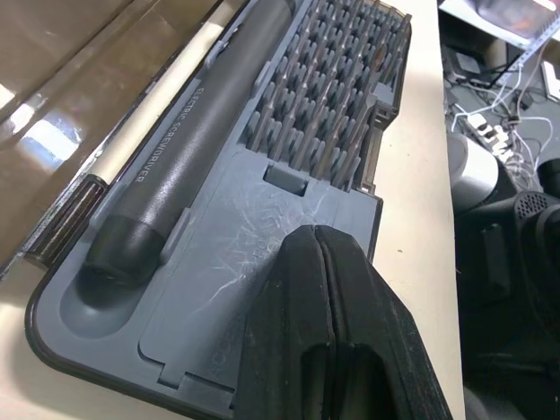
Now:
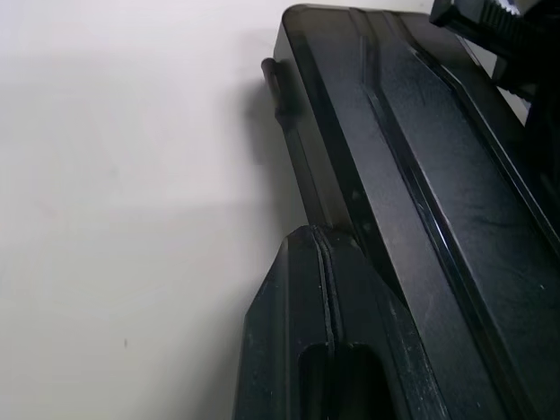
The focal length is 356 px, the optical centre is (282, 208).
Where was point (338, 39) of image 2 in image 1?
out of view
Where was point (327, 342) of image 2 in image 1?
on the gripper
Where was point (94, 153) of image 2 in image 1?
out of view
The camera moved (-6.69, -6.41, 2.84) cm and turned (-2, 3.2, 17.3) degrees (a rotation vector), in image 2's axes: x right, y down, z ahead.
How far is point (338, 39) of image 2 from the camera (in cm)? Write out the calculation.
In image 1: out of view, so can't triangulate
Estimated depth ≈ 12.2 cm
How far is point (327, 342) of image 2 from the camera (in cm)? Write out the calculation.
In image 1: it moves with the camera, so can't triangulate
Estimated depth ≈ 5.6 cm
